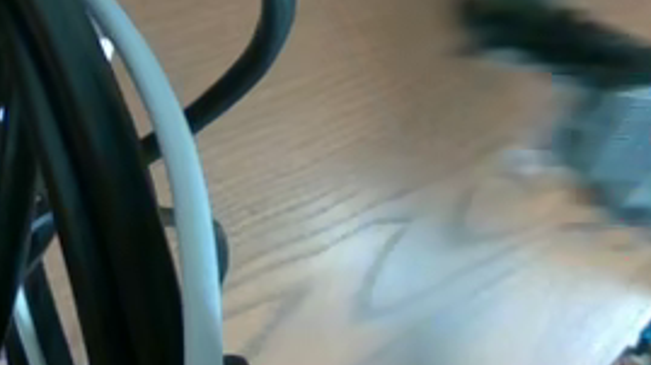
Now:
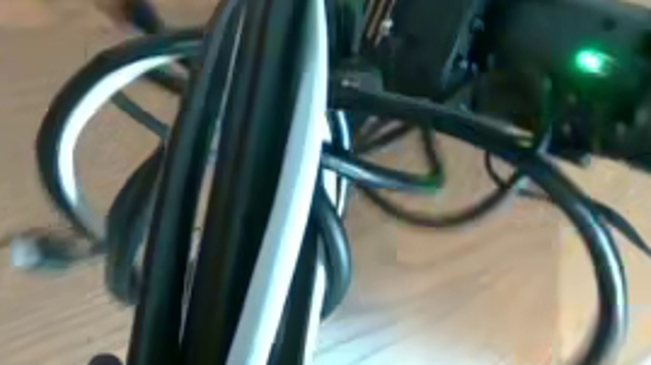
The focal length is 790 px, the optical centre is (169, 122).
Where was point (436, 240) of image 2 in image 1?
hidden
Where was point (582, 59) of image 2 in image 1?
out of view
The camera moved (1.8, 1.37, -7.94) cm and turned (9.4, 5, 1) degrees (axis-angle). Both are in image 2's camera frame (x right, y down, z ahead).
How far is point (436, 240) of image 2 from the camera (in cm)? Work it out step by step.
Match in image 1: hidden, so can't triangulate
Depth ≈ 66.3 cm
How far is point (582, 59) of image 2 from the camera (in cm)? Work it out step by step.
Match in image 1: out of view, so can't triangulate
Depth ≈ 27.9 cm
